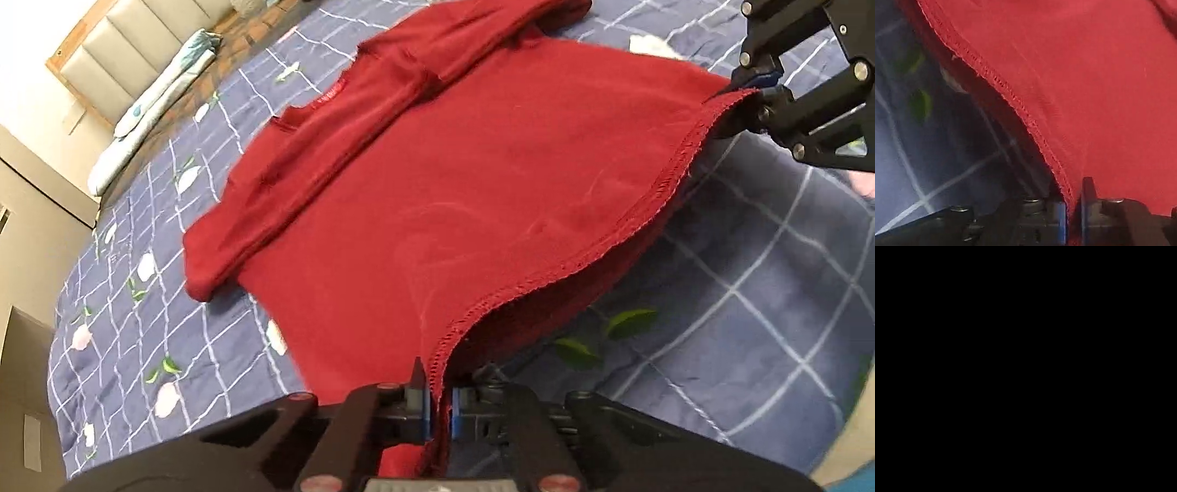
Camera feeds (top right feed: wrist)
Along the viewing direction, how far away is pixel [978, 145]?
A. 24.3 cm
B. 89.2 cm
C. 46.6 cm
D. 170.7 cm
A
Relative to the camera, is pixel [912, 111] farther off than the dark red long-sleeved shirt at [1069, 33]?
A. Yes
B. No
B
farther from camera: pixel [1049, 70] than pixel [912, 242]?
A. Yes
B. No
A
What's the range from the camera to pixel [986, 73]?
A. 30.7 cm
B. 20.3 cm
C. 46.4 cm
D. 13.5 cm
D
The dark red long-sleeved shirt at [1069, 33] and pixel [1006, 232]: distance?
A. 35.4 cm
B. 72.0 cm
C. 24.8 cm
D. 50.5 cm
C
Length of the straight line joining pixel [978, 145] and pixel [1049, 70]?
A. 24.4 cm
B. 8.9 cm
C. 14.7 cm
B
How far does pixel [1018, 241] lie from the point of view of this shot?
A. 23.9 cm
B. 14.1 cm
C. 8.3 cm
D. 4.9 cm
C
